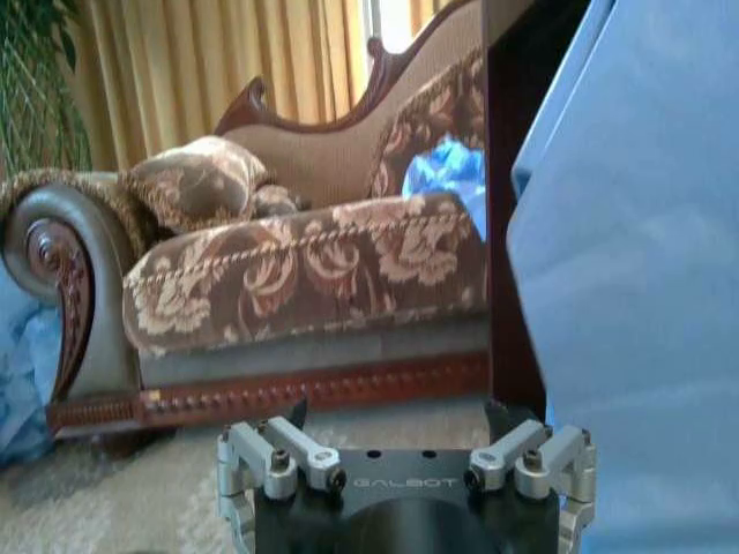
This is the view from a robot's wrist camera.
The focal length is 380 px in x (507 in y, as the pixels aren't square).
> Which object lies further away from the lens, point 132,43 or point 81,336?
Point 132,43.
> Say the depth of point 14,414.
About 1.090 m.
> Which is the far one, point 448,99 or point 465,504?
Point 448,99.
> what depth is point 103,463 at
About 1.066 m.
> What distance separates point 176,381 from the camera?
About 1.024 m.
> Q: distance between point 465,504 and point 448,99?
About 1.521 m.
